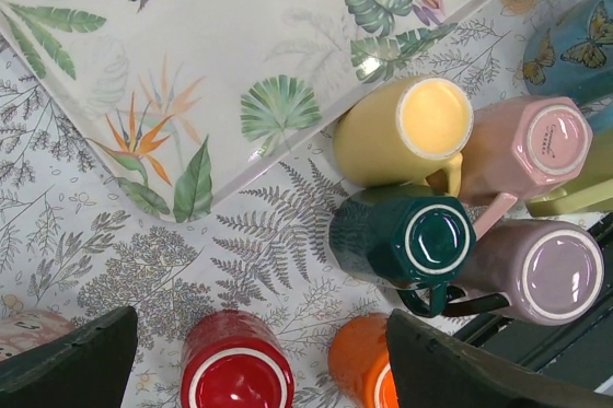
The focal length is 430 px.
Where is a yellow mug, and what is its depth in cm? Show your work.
Location: (407, 132)
Opposite edges: (398, 183), (408, 77)
Size in pixels = √((408 - 398)² + (183 - 77)²) = 106 px
Actual size ≈ 7.6 cm
Depth = focal length · actual size / size in pixels = 430 · 7.6 / 106 = 30.8 cm
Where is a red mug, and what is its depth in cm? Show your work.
Location: (236, 387)
Opposite edges: (181, 387), (290, 368)
Size in pixels = √((290 - 181)² + (387 - 368)²) = 111 px
Actual size ≈ 7.9 cm
Depth = focal length · actual size / size in pixels = 430 · 7.9 / 111 = 30.6 cm
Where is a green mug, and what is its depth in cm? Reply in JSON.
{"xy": [405, 237], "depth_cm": 28.0}
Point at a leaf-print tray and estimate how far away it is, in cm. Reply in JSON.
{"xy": [191, 92], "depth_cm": 35.6}
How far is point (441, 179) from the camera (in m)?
0.331
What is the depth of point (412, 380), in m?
0.123
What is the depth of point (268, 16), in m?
0.358
